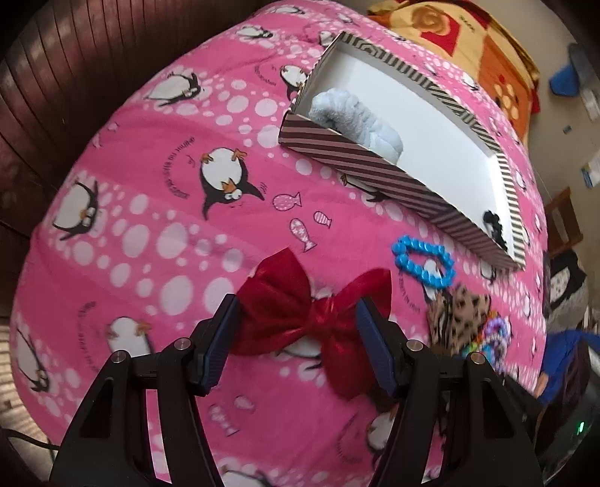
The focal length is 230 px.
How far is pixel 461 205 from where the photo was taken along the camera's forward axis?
0.22 m

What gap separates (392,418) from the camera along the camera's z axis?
0.14 meters

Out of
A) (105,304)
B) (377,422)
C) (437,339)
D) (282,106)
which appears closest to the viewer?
(105,304)

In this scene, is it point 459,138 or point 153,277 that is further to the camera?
point 459,138

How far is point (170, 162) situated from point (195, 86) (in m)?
0.09

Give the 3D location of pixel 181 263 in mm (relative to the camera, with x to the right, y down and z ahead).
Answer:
(-69, 11, 126)

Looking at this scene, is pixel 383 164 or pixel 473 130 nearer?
pixel 383 164

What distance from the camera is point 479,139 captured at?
0.882 ft

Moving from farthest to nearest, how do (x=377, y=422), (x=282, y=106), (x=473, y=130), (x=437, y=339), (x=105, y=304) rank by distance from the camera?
1. (x=473, y=130)
2. (x=282, y=106)
3. (x=437, y=339)
4. (x=377, y=422)
5. (x=105, y=304)

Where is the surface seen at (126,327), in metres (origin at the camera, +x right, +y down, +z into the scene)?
(-0.103, 0.050, 0.106)

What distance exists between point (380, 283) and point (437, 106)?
316 millimetres

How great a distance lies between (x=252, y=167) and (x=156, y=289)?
104mm

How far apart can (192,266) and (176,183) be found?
0.06 m

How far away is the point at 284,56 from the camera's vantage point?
198mm

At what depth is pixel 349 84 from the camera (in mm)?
215

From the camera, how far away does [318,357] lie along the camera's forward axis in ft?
0.45

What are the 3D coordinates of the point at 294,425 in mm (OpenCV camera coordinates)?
(-2, 119, 118)

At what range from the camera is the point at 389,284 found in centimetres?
13.4

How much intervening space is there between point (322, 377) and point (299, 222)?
10.5 centimetres

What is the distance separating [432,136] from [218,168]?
25.8 cm

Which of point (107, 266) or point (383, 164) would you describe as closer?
point (107, 266)

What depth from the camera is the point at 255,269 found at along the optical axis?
0.455ft

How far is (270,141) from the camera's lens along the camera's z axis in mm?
166
